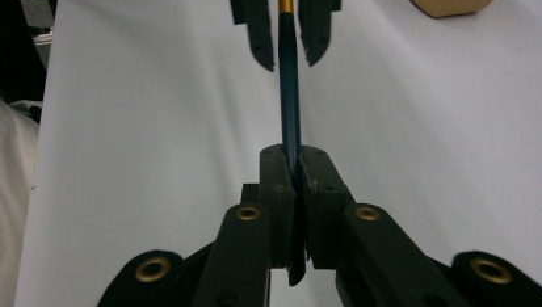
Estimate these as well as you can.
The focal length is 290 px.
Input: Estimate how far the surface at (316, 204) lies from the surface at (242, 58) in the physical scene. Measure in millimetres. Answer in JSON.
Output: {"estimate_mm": 166}
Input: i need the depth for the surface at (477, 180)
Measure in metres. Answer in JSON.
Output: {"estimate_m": 0.17}
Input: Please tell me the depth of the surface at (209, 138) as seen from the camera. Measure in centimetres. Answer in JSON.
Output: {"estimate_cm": 18}
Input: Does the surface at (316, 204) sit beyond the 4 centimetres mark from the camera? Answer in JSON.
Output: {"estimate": true}
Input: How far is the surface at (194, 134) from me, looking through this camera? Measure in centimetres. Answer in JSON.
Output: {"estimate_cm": 18}
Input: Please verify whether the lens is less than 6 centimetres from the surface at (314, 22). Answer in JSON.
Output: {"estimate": false}
